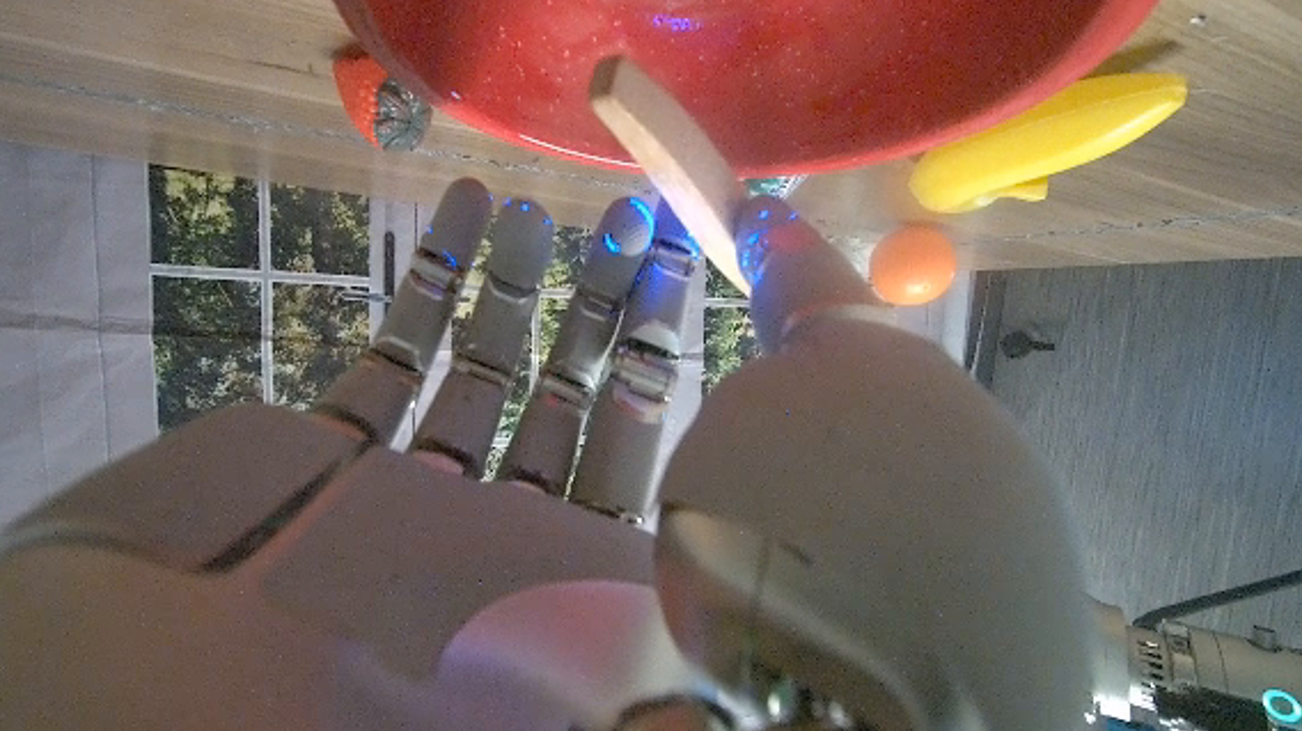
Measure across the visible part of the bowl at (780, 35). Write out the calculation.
Actual span ≈ 16.0 cm
Edges: (372, 53), (1110, 53)
Span in pixels = 1110 - 372 = 738 px
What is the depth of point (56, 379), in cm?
57.4
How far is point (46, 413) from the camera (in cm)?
57.5
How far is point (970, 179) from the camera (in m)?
0.253
